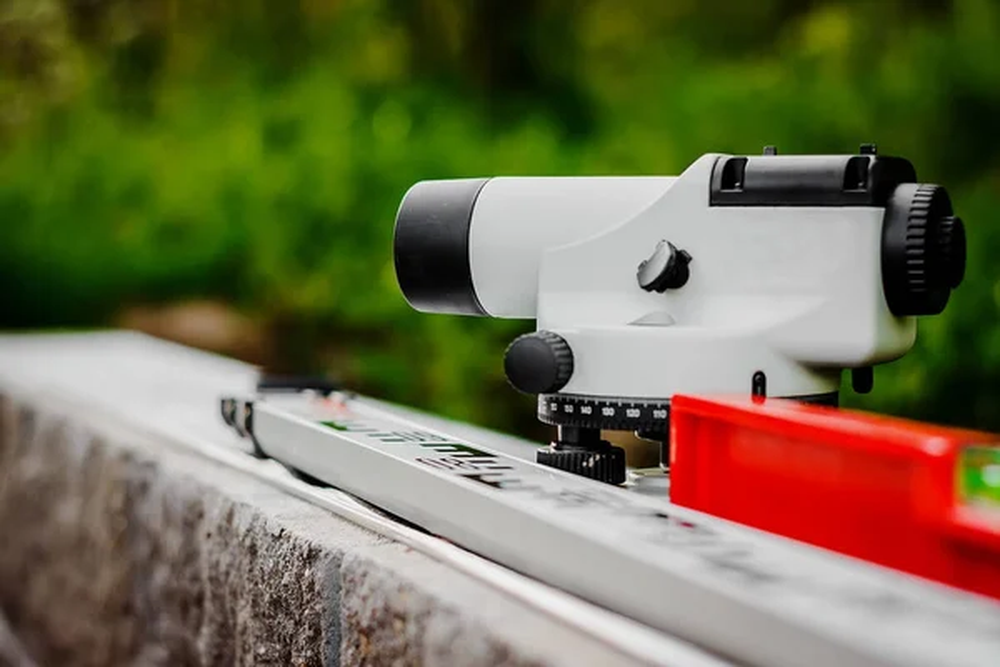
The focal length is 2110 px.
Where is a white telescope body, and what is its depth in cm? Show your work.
Position in the image: (735, 290)
Opposite edges: (395, 255), (955, 280)
Size in pixels = sqrt((955 - 395)^2 + (280 - 255)^2) = 561 px
True size ≈ 19.5 cm
Distance from the camera = focal length * true size / size in pixels = 2110 * 19.5 / 561 = 73.3 cm
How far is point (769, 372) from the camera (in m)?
0.724
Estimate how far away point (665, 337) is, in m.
0.728
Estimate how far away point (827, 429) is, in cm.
62.8
